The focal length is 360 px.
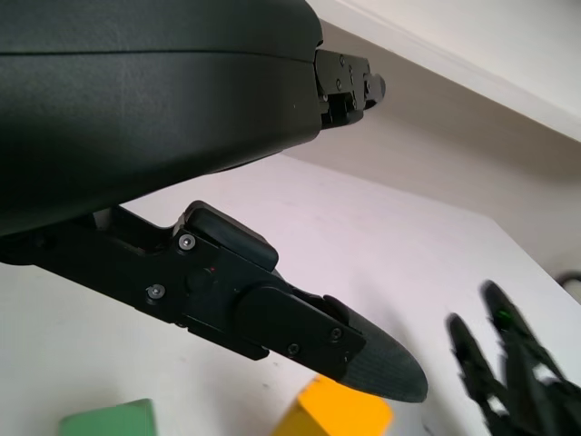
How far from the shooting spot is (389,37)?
468mm

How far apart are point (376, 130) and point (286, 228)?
269mm

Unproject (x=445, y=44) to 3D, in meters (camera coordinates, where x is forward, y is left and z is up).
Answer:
(0.495, -0.218, 0.238)

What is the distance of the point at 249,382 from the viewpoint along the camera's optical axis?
0.938 ft

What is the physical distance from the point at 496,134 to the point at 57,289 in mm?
685

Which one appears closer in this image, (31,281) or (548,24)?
(31,281)

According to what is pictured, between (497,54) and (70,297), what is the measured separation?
625 mm

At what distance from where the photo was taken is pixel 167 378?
0.267 metres

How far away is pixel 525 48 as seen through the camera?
0.543 metres

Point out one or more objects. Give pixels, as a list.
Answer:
- yellow block (336,417)
- green block (111,421)

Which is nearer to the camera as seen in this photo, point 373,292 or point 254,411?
point 254,411

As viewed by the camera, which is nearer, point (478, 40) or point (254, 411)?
point (254, 411)

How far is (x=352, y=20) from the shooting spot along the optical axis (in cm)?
45.0

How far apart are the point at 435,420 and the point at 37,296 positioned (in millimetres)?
356

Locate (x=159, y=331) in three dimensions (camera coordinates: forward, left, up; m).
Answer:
(0.293, 0.108, -0.097)

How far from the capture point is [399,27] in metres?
0.465

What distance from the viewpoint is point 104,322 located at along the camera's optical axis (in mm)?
284

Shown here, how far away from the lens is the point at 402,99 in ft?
1.846
